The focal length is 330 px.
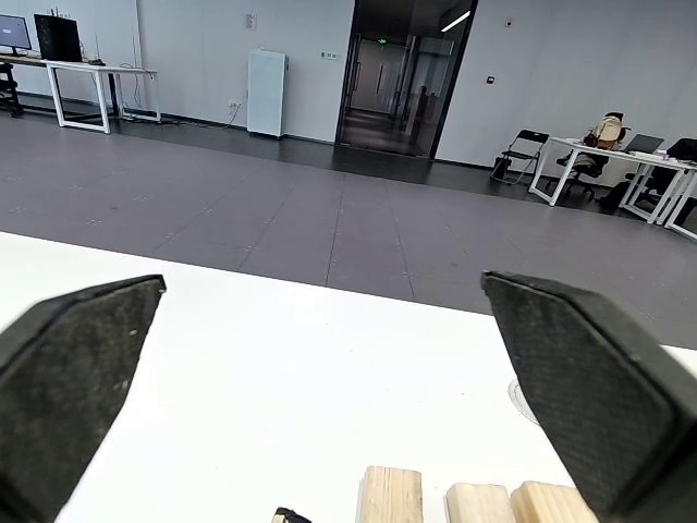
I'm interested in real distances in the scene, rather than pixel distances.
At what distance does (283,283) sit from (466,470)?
298 mm

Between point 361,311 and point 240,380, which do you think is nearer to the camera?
point 240,380

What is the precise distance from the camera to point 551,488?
0.218 m

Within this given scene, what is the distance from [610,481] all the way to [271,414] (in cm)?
25.7

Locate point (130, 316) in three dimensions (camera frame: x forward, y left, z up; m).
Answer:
(0.082, 0.053, -0.011)

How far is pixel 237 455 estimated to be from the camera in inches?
9.48

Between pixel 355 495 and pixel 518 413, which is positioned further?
pixel 518 413

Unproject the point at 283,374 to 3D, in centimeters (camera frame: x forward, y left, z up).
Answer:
(31.4, 5.7, -9.6)

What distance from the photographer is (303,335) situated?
366 millimetres

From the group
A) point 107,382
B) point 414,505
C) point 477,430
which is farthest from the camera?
point 477,430

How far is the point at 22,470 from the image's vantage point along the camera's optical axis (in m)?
0.051

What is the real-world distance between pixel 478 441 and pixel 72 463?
0.296 metres

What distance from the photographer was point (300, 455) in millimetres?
248

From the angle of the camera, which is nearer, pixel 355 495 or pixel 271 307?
pixel 355 495

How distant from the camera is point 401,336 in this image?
389mm

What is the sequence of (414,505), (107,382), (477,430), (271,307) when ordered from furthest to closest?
(271,307)
(477,430)
(414,505)
(107,382)

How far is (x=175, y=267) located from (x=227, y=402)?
0.801 ft

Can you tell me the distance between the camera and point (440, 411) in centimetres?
30.3

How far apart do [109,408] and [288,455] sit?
202 millimetres

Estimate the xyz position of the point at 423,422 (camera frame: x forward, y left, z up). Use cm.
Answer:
(29.0, -7.0, -13.2)

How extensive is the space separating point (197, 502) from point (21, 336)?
8.25 inches

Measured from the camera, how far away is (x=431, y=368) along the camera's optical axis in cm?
35.0

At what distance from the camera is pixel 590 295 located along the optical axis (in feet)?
0.216
